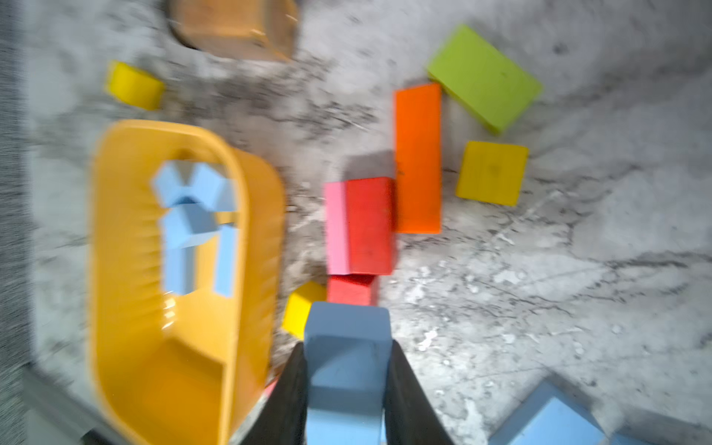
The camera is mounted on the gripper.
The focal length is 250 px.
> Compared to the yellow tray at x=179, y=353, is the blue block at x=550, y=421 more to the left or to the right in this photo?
Right
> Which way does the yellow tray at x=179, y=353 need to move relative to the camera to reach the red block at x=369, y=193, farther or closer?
Closer
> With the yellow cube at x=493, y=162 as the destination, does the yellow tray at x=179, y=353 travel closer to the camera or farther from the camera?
Closer
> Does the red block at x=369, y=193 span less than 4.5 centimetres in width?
Yes
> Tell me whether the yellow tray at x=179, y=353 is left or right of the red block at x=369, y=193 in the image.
Left
